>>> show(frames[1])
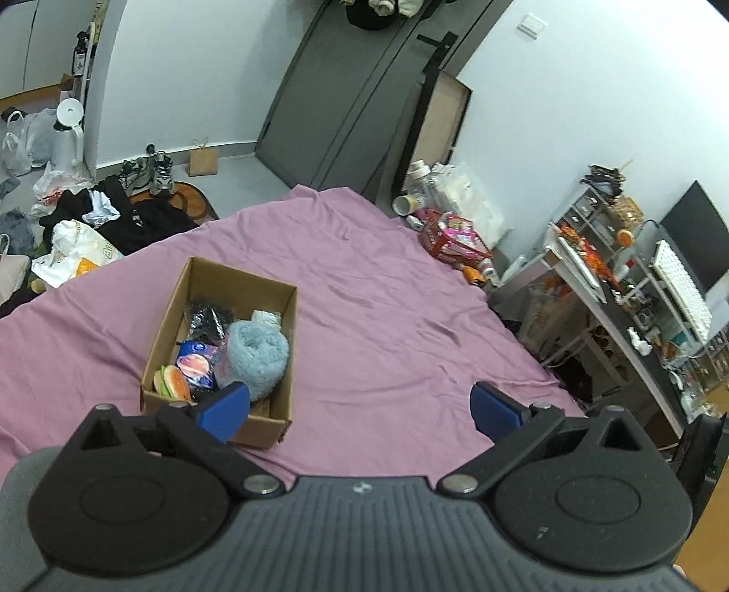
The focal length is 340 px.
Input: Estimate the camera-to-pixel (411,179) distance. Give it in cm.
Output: 97.0
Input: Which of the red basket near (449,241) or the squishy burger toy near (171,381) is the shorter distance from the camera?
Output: squishy burger toy
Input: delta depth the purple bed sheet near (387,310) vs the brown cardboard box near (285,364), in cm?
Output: 26.4
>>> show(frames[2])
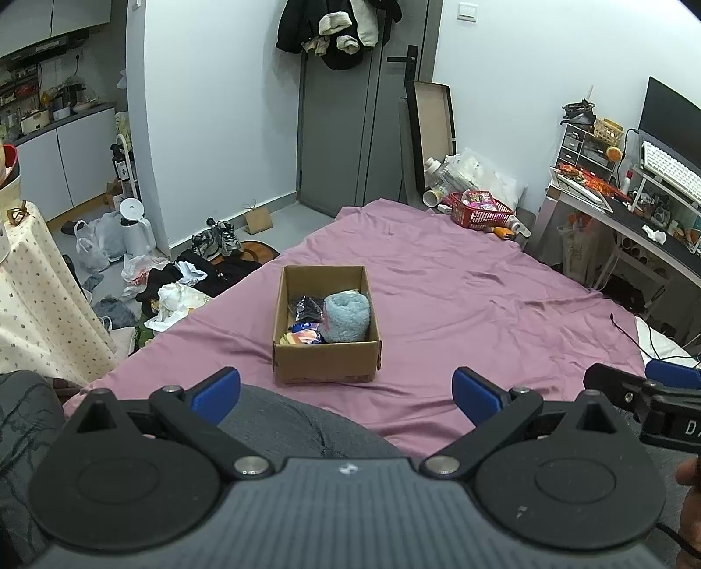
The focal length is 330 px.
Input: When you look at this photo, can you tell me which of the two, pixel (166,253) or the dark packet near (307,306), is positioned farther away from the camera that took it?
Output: pixel (166,253)
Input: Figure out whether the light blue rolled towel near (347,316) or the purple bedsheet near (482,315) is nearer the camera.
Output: light blue rolled towel
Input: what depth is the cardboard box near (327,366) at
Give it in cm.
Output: 48.7
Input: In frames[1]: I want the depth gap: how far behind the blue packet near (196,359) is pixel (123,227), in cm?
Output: 41.0
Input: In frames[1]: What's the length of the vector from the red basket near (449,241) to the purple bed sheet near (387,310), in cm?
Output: 32.3
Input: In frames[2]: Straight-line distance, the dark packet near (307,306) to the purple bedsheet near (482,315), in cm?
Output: 36.1
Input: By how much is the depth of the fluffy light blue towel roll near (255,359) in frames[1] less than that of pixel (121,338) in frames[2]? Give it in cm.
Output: 63.0
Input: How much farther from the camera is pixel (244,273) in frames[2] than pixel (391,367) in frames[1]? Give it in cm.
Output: 77.1
